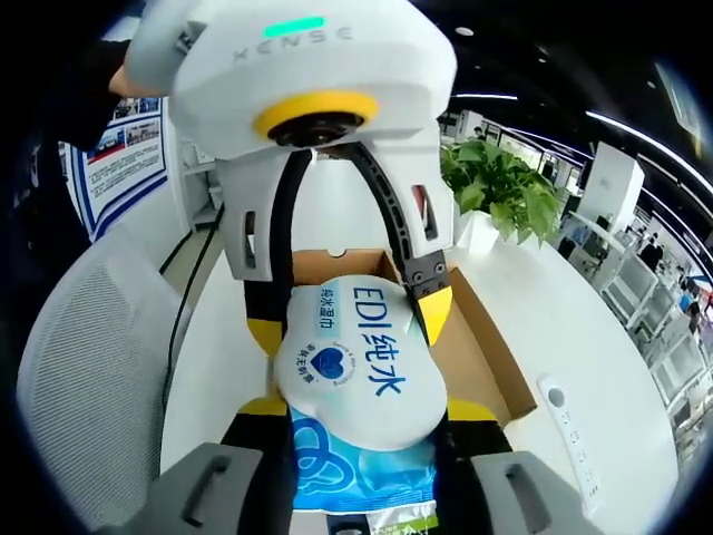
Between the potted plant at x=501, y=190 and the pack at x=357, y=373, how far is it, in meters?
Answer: 0.55 m.
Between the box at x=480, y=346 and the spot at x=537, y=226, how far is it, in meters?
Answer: 0.33 m.
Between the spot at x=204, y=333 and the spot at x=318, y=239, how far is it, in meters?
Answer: 0.34 m.
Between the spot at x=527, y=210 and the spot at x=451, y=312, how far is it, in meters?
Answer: 0.31 m.
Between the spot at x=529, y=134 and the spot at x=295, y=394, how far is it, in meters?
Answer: 6.81 m.
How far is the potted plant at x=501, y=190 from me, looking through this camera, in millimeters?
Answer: 448 mm.
